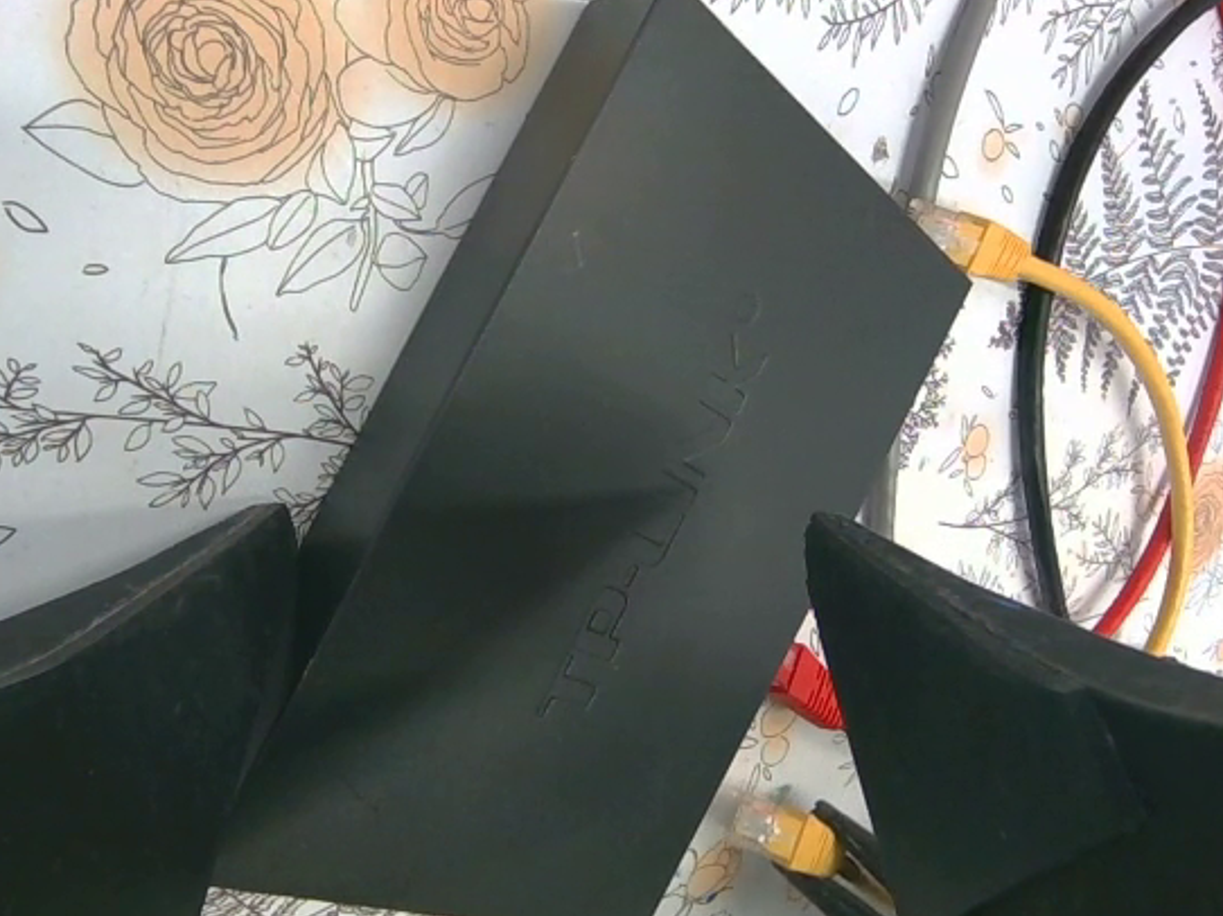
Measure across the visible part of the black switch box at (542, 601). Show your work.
Real size ≈ 15.6 cm
Opposite edges: (389, 905), (795, 102)
Apparent size = √((795 − 389)² + (905 − 102)²) = 900 px
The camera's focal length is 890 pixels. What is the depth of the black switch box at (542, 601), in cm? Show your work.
Depth = focal length × real size / apparent size = 890 × 15.6 / 900 = 15.4 cm
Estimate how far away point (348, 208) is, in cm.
14.6
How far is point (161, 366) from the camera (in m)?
0.137
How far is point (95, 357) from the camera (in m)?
0.132
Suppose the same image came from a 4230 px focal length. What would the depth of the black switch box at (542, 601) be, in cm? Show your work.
Depth = focal length × real size / apparent size = 4230 × 15.6 / 900 = 73.3 cm
